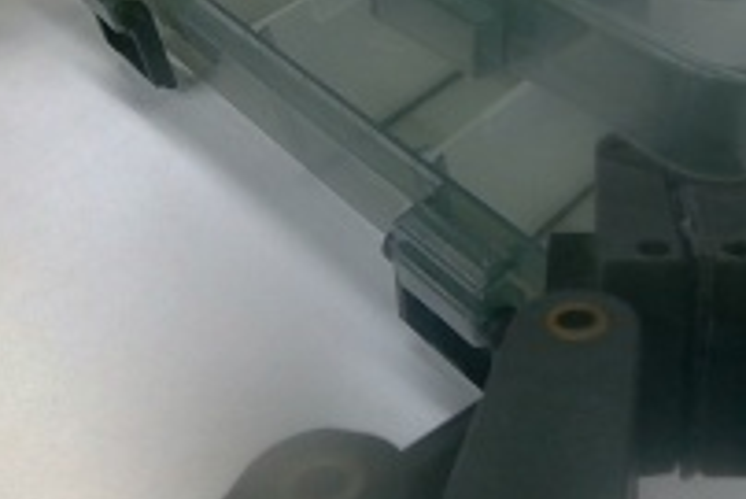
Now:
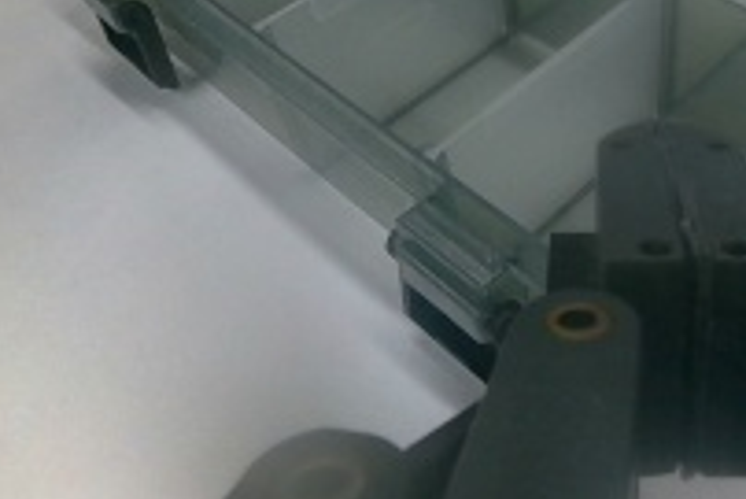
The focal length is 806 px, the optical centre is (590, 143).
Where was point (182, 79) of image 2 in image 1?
[180, 79]
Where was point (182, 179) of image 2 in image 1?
[179, 178]
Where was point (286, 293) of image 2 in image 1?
[281, 295]
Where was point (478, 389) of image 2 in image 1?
[473, 394]
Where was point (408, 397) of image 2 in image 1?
[403, 399]
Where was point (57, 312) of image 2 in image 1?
[50, 311]
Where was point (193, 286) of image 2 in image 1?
[188, 286]
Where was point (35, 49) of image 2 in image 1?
[33, 46]
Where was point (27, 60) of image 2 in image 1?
[26, 57]
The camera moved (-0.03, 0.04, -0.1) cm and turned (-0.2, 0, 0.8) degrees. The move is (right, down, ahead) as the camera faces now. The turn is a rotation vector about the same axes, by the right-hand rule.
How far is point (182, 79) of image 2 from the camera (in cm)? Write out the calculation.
Same point in image 1: (180, 79)
Lens distortion: small
With the camera's turn undone = (180, 79) rotated by (0.2, 0, -0.8) degrees = (179, 82)
Parallax in x = 179 - 182 = -3 px, too small to triangulate
Depth by eye: about 19.7 cm
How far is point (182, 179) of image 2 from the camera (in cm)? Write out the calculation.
Same point in image 1: (179, 178)
Lens distortion: small
With the camera's turn undone = (179, 178) rotated by (0.2, 0, -0.8) degrees = (180, 181)
Parallax in x = 180 - 182 = -2 px, too small to triangulate
Depth by eye: about 17.7 cm
